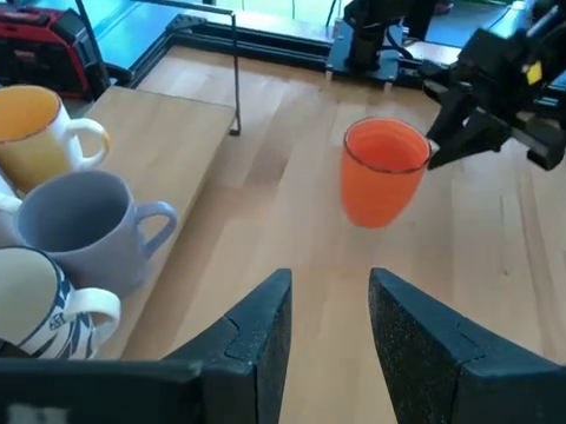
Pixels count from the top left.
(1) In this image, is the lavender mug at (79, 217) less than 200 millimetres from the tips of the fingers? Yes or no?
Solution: no
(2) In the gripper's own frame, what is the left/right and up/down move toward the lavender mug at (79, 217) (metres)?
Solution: left 0.202 metres, then down 0.061 metres
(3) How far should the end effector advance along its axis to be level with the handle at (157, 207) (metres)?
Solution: about 0.216 metres
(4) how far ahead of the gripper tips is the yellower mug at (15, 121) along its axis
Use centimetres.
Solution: about 28.9 centimetres
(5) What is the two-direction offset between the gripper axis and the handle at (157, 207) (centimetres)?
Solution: left 12.9 centimetres, then down 5.1 centimetres
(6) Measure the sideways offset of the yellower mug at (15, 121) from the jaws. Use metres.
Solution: left 0.289 metres
